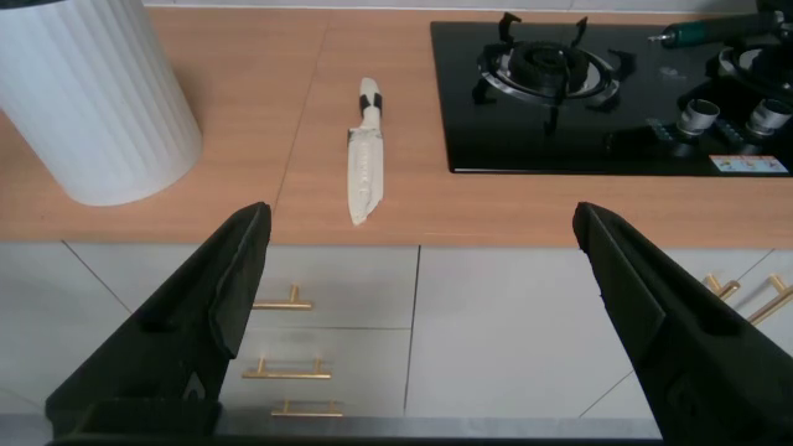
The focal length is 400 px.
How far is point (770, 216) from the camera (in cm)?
45.6
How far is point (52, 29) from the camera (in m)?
0.31
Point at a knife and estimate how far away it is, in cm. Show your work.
Location: (367, 156)
Edges: (348, 151), (383, 151)
Size in pixels = 383 - 348 = 35 px
True size ≈ 4.3 cm
Distance = focal length · true size / size in pixels = 400 · 4.3 / 35 = 49.1 cm
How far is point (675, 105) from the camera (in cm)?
59.9
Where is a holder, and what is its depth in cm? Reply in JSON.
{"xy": [100, 100], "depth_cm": 35.9}
